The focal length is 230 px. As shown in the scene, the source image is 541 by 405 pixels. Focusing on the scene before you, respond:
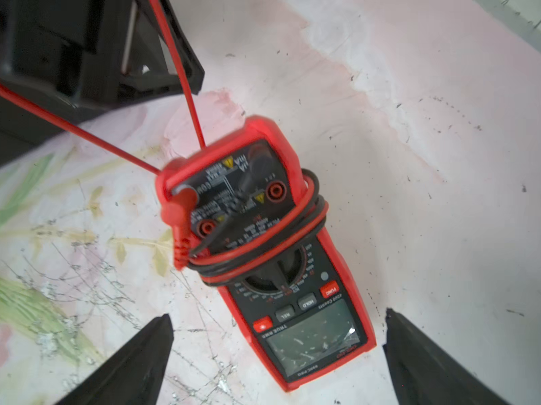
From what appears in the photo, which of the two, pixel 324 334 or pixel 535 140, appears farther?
pixel 535 140

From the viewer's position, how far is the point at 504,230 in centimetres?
19.2

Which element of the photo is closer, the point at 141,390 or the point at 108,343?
the point at 141,390

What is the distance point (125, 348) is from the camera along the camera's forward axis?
7.6cm

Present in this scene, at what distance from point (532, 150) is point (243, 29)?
0.333 meters

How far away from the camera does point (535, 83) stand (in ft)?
0.706

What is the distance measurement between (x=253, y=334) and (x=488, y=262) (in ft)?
0.657

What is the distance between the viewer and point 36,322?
248 mm

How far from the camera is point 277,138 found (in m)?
0.124

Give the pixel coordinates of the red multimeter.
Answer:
[290, 267]

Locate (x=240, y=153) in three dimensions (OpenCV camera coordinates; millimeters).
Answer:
(-16, -25, 123)

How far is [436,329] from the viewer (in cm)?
18.4

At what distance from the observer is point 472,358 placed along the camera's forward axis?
0.576ft

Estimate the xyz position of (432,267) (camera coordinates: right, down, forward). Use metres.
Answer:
(0.140, 0.052, 0.195)

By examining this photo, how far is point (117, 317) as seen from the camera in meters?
0.234

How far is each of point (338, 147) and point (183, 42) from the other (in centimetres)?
16.3

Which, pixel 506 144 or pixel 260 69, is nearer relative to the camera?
pixel 506 144

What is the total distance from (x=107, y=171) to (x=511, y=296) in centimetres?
41.8
